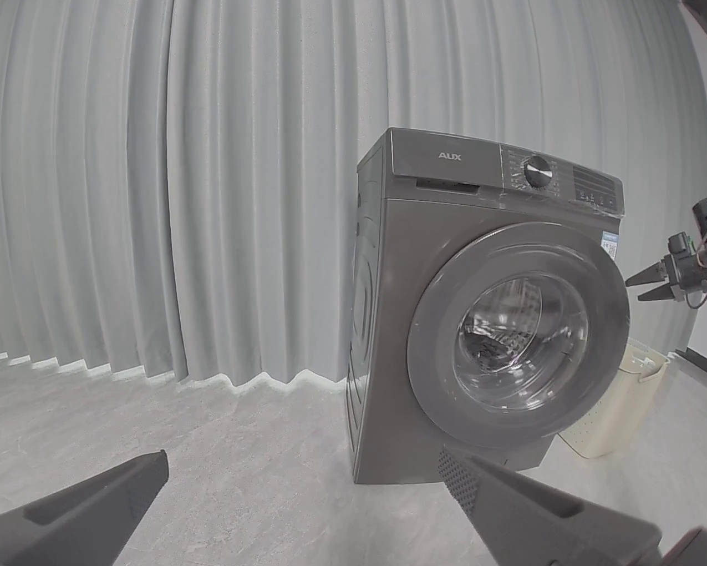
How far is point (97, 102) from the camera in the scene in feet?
2.38

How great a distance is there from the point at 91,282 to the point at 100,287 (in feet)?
0.29

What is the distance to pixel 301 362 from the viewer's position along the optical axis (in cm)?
114.7

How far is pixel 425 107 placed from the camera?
3.178 ft

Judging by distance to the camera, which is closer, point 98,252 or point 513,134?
point 98,252

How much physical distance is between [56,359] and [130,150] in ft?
3.75

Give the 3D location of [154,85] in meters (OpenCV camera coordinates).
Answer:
(-0.653, -0.720, 0.747)

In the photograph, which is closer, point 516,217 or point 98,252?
point 516,217

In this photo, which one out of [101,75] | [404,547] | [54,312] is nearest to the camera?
[404,547]

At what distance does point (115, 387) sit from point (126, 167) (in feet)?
2.96

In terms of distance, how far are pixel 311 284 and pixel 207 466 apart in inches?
27.77

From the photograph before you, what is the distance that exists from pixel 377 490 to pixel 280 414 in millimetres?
440

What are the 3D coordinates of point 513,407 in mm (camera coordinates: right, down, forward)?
(411, 295, 650)

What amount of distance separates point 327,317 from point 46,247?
129.7cm

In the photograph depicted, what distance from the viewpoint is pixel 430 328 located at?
1.774 ft

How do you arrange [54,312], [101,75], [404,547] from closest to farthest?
1. [404,547]
2. [101,75]
3. [54,312]

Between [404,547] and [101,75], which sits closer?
[404,547]

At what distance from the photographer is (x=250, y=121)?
2.926ft

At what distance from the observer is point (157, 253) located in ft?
3.02

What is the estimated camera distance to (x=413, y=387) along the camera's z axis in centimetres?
56.8

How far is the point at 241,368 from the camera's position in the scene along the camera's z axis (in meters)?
1.06

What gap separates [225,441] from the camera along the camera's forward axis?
76.4cm

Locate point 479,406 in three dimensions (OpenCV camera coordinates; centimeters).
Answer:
(30.9, 28.3, 63.5)
